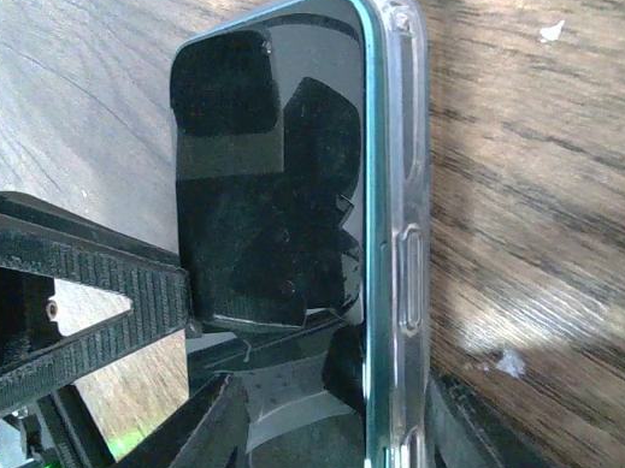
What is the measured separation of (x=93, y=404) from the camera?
0.28 m

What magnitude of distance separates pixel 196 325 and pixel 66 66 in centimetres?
17.7

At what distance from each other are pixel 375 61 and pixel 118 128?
0.15 meters

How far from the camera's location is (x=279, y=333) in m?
0.11

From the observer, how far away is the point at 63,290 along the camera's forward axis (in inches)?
11.54

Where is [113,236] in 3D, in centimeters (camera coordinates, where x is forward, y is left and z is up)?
(14.9, 6.2, -0.1)

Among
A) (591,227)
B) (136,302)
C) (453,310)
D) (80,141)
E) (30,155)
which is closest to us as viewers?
(591,227)

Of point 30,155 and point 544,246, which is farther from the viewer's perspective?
point 30,155

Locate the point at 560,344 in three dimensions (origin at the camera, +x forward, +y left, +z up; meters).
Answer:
(0.078, -0.042, -0.019)

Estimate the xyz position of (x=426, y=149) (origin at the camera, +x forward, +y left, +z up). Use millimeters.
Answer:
(87, -21, 16)

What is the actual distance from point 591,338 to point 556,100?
3.9 cm

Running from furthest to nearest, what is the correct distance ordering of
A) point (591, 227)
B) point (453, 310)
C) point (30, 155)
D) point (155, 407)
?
point (30, 155)
point (155, 407)
point (453, 310)
point (591, 227)

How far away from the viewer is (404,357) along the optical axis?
0.287 ft

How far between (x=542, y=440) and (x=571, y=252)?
35mm

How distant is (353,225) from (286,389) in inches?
1.71

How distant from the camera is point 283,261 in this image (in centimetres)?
10.5

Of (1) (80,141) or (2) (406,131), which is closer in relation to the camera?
(2) (406,131)

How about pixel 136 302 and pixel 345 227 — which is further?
pixel 136 302

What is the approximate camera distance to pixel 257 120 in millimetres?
106

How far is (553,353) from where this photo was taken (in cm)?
7.9

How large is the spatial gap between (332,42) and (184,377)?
0.14m

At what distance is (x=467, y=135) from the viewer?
3.36 inches

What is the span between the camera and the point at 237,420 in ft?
0.31
